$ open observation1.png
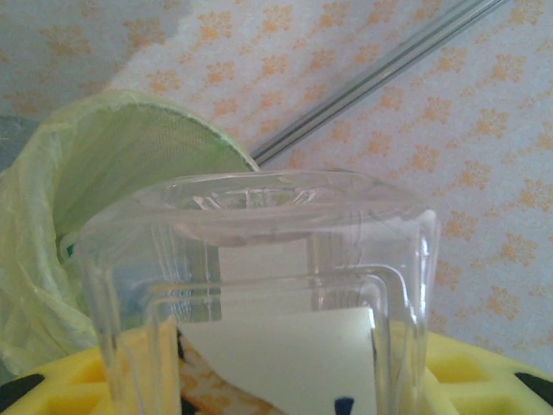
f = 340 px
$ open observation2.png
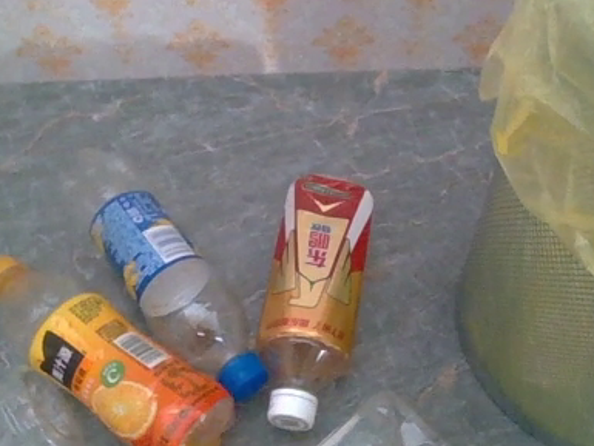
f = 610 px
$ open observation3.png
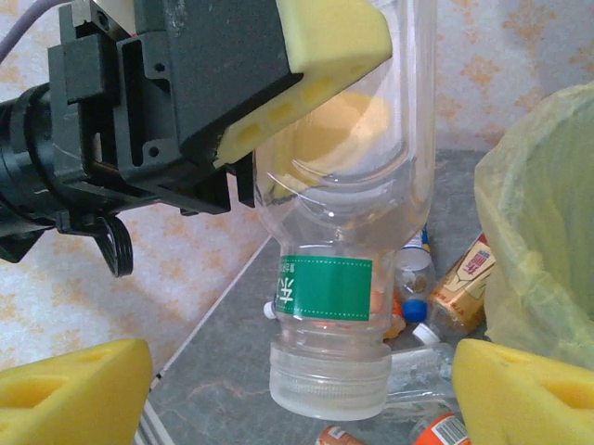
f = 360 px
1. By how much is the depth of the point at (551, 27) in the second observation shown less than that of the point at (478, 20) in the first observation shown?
37.6cm
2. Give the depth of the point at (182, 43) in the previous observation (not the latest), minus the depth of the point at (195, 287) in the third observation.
-20.7cm
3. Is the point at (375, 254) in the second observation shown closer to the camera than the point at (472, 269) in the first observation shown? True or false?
true
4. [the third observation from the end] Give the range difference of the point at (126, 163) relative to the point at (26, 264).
17.6cm
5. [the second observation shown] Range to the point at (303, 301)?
39.4cm
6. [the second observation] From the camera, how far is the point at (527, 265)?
32.8cm
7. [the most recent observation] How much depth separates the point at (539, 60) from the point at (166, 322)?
29.3cm
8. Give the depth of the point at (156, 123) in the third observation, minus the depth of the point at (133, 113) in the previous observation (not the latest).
-47.8cm
